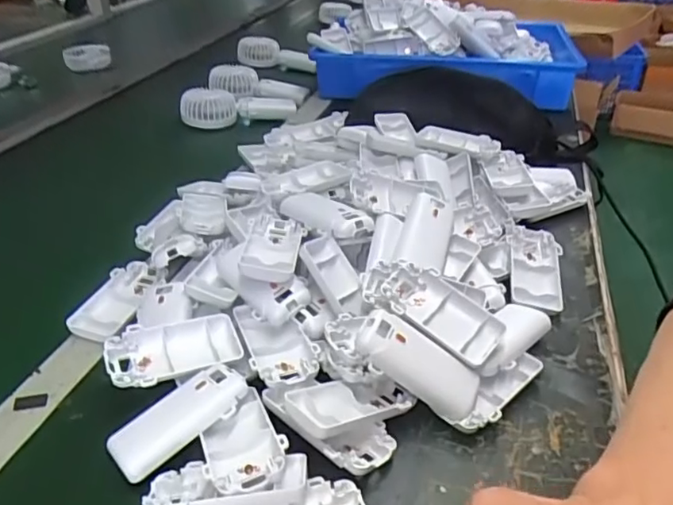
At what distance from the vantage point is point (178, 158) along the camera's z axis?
4.246 feet

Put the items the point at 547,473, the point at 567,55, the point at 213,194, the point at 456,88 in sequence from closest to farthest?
the point at 547,473
the point at 213,194
the point at 456,88
the point at 567,55

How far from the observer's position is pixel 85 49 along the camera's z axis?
132.0 centimetres

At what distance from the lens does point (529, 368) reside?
1.448ft

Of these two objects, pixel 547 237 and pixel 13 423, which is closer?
pixel 13 423

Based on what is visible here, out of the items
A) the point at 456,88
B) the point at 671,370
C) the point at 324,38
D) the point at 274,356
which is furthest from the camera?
the point at 324,38

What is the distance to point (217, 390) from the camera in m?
0.393

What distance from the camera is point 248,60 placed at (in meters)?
1.292

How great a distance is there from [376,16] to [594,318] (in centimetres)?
72.0

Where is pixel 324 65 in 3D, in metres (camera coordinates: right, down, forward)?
(-0.021, -0.335, 1.044)

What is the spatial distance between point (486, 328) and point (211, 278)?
9.31 inches

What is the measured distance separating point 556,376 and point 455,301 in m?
0.094

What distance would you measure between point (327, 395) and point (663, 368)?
0.206 metres

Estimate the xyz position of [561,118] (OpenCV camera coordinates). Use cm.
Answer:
(36.7, -21.8, 95.0)

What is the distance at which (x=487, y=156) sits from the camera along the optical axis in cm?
67.5

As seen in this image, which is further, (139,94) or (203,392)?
(139,94)

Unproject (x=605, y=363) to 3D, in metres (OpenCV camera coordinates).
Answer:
(0.213, 0.088, 0.460)

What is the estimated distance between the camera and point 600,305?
1.704 ft

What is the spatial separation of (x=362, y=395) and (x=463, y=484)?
0.303 ft

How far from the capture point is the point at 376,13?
102.2 cm

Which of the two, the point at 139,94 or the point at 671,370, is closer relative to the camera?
the point at 671,370

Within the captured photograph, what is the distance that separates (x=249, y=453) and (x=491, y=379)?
182mm

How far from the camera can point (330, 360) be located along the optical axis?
418 millimetres
